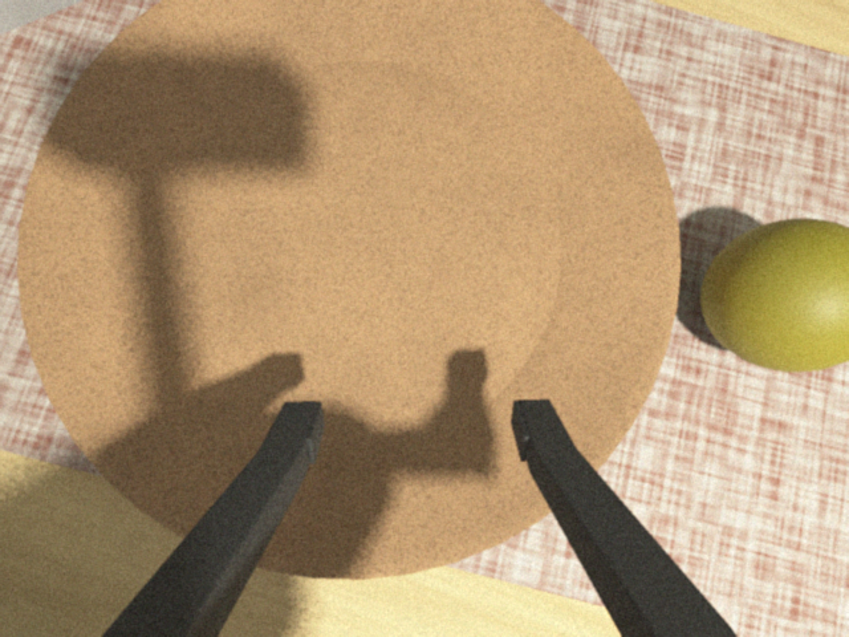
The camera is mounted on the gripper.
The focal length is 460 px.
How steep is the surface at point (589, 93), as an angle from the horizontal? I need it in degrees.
23°
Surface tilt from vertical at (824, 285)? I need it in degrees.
67°
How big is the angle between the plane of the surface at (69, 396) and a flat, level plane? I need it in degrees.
26°
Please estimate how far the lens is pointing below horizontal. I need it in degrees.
81°
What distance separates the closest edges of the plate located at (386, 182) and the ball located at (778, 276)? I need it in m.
0.010 meters
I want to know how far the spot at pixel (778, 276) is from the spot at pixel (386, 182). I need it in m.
0.147 meters
